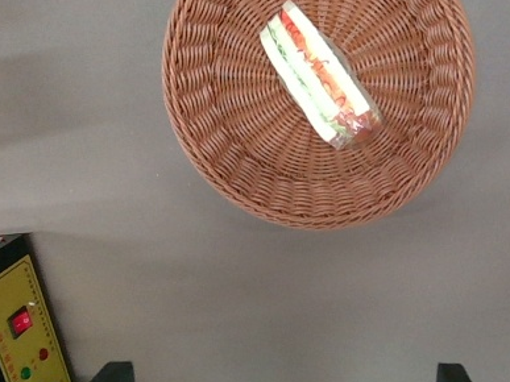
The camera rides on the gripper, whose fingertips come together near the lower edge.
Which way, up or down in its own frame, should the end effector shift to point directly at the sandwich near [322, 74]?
up
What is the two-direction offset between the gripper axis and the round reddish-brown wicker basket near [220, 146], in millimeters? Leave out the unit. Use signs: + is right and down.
(-96, -53)
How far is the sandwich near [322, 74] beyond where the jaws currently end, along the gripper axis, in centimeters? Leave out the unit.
29.2
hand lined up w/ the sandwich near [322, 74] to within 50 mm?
No.
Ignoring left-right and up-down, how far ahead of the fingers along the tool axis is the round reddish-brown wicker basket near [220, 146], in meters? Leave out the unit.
0.378
